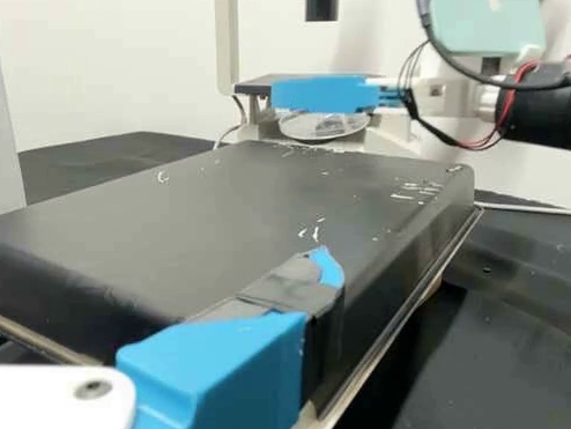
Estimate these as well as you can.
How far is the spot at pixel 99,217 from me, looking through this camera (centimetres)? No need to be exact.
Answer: 34 centimetres
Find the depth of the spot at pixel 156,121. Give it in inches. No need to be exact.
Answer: 44 inches
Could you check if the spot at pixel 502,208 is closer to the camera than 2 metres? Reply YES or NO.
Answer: YES
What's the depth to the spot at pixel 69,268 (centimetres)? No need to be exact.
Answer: 27 centimetres
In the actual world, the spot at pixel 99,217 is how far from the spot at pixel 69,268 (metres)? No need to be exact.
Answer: 0.08 metres
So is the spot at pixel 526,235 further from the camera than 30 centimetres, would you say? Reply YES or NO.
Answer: YES
